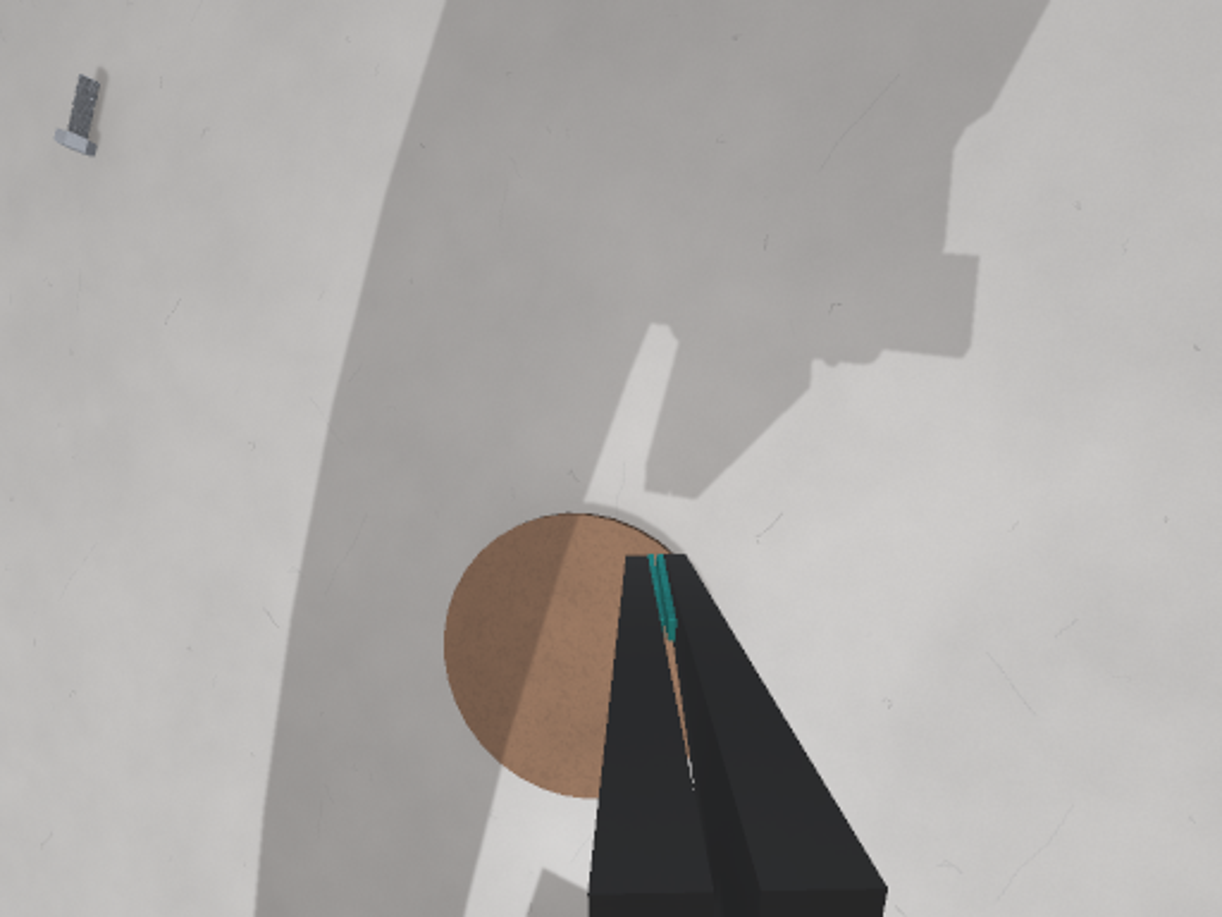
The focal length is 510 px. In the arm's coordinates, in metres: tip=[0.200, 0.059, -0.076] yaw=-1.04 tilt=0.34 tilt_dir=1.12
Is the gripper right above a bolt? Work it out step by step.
Bolt: pixel (79, 118)
Spot straight below the gripper: (662, 549)
Error right in the picture ≈ -0.211 m
Error up in the picture ≈ 0.156 m
Picture right, in the arm's axes = (cos(yaw), sin(yaw)) = (cos(-1.04), sin(-1.04)) = (0.506, -0.862)
Picture up, in the arm's axes = (-sin(yaw), cos(yaw)) = (0.862, 0.506)
Move = error right · picture right + error up · picture up = -0.211 · (0.506, -0.862) + 0.156 · (0.862, 0.506) = (0.028, 0.261) m
Target = tip + move = (0.200, 0.059) + (0.028, 0.261) = (0.228, 0.320) m
Distance to move = √(0.028² + 0.261²) = 0.262 m
Lined up (within 0.02 m)? 0.262 ≥ 0.02, so no
